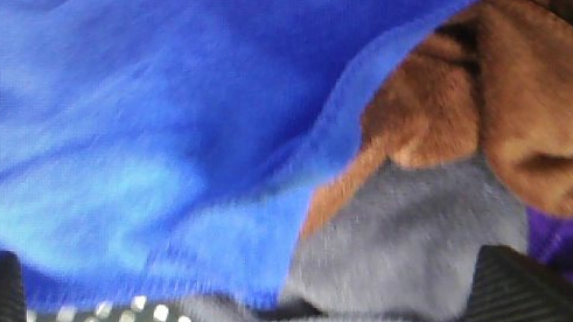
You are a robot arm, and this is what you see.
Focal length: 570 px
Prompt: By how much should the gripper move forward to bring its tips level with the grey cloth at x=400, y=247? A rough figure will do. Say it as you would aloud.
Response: Six centimetres.

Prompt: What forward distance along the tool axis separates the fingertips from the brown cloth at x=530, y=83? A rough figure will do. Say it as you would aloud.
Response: Six centimetres.

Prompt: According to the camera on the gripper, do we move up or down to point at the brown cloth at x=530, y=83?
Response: Up.

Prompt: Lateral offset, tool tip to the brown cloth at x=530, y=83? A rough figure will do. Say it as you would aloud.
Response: Right: eight centimetres.

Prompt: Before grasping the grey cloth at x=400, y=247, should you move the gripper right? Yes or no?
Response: Yes.

